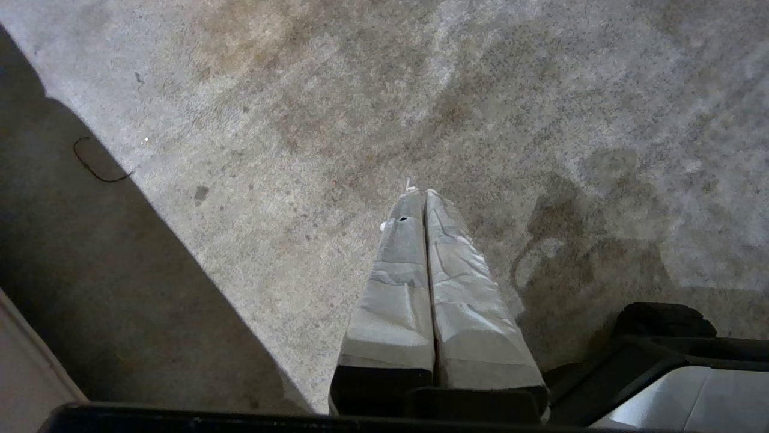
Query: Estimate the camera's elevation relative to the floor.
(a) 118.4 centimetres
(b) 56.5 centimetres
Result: (b) 56.5 centimetres
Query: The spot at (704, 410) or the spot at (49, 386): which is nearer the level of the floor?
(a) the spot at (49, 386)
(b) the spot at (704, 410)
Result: (a) the spot at (49, 386)
